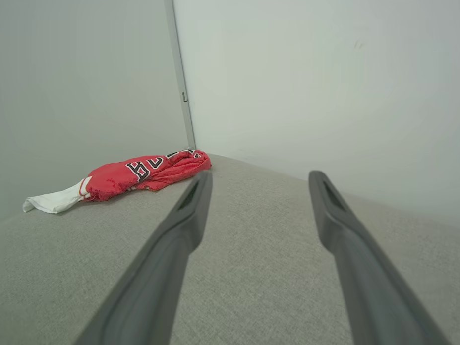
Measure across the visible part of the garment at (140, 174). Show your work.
Real span ≈ 35.1 cm
Edge pixels: (24, 201), (210, 159)
Span in the image = √((210 − 24)² + (201 − 159)²) = 191 px
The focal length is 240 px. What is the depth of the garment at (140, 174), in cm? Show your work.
Distance from the camera = focal length × real span / span in the image = 240 × 35.1 / 191 = 44.1 cm
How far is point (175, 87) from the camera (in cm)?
91.8
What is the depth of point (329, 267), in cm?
26.5
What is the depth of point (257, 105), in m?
0.741
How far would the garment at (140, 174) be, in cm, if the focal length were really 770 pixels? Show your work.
Distance from the camera = focal length × real span / span in the image = 770 × 35.1 / 191 = 141.5 cm
